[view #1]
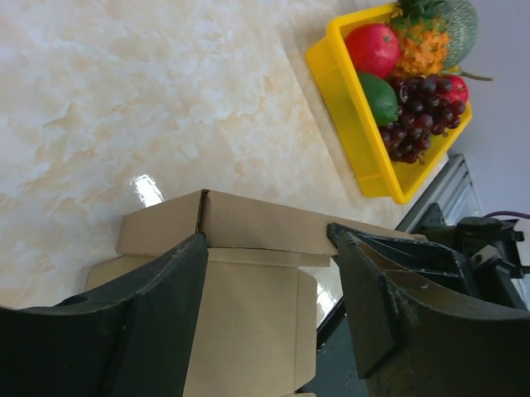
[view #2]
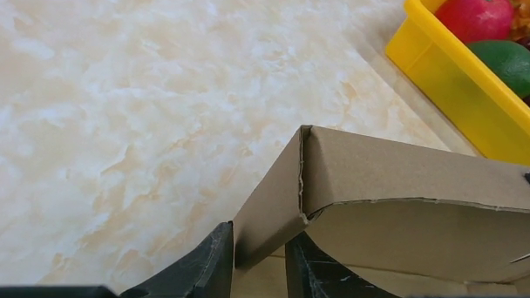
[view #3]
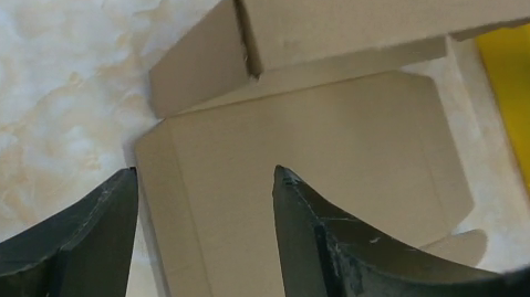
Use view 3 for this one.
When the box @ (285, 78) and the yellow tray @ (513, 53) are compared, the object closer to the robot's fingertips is the box.
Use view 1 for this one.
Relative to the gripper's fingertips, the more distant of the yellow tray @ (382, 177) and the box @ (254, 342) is the yellow tray.
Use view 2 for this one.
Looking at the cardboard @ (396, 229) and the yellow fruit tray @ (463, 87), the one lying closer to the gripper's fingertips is the cardboard.
